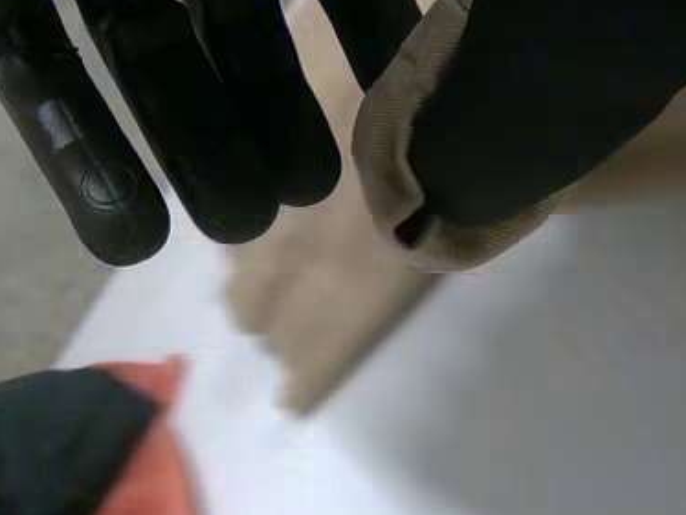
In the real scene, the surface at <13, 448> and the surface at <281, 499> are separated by 13 cm, point to point.
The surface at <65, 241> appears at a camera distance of 60 cm.
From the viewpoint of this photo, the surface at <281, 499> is 24 cm away.
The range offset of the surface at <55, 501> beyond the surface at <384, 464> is 7 cm.
